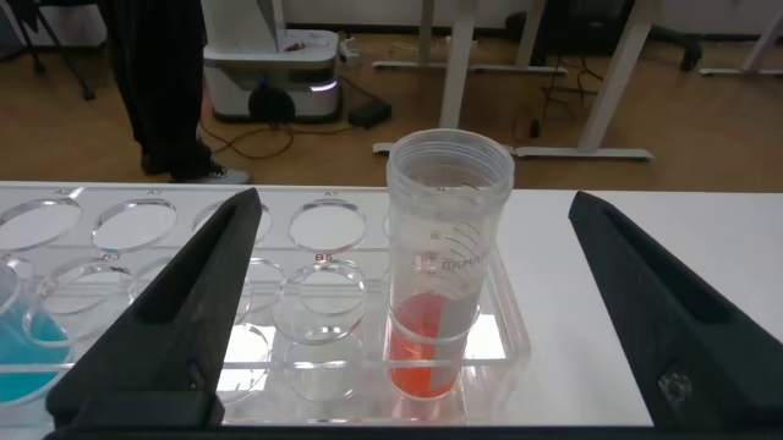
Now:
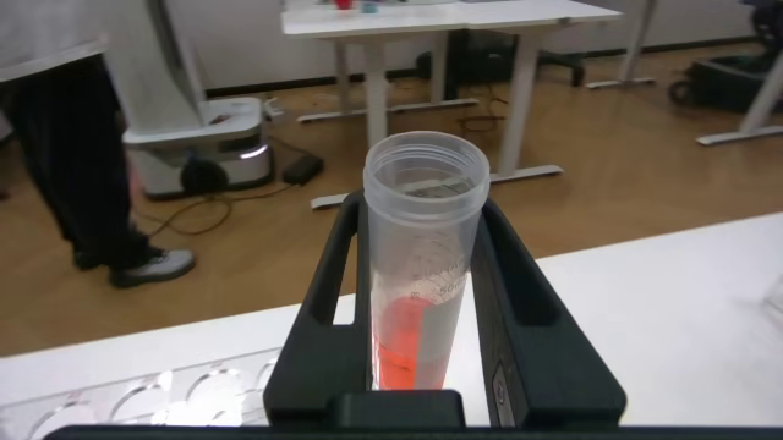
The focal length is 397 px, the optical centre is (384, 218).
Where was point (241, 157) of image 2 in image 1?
[311, 89]
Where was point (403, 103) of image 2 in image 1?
[484, 62]
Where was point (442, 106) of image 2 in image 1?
[526, 72]
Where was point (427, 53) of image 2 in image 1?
[521, 13]
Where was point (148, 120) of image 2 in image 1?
[226, 39]
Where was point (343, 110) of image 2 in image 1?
[420, 61]
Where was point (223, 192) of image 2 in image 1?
[288, 123]
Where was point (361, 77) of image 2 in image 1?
[447, 31]
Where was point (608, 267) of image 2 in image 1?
[767, 213]
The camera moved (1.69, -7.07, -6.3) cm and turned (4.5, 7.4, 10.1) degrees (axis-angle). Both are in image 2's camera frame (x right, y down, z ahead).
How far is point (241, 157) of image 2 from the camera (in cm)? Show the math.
In image 1: (311, 89)
Lens distortion: small
With the camera's turn undone = (311, 89) rotated by (-4.5, -7.4, -10.1) degrees = (239, 138)
Parallax in y = 138 - 157 = -19 px
Pixels from centre = 138 - 218 = -80 px
Depth = (focal length · move down - pixels from centre · move ahead) / parallax = (397 · (-7.07) - (-80) · (-6.3)) / (-19) = (-2806.79 - 504) / (-19) = -3310.79 / (-19) = 174.3 cm
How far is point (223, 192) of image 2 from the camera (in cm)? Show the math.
In image 1: (288, 123)
Lens distortion: small
With the camera's turn undone = (288, 123) rotated by (-4.5, -7.4, -10.1) degrees = (221, 175)
Parallax in y = 175 - 192 = -17 px
Pixels from centre = 175 - 218 = -43 px
Depth = (focal length · move down - pixels from centre · move ahead) / parallax = (397 · (-7.07) - (-43) · (-6.3)) / (-17) = (-2806.79 - 270.9) / (-17) = -3077.69 / (-17) = 181.0 cm
